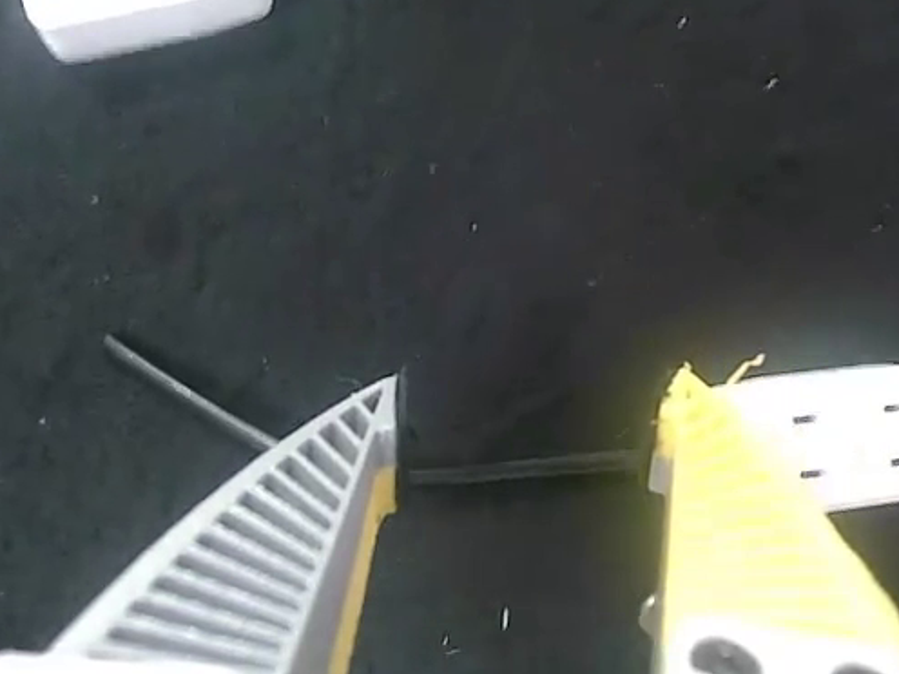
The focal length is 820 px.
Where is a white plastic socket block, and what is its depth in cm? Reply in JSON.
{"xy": [854, 424], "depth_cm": 18.4}
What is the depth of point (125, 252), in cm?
18.4
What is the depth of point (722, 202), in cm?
21.0
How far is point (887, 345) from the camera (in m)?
0.209
